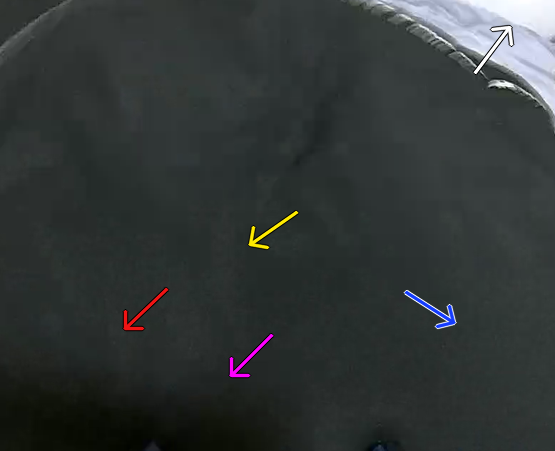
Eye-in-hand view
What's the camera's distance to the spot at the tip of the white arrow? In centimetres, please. 76.7 centimetres
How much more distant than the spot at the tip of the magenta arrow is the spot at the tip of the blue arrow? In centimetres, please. 3.1 centimetres
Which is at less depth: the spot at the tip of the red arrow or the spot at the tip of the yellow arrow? the spot at the tip of the red arrow
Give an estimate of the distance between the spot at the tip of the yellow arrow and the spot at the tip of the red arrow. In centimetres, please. 4.7 centimetres
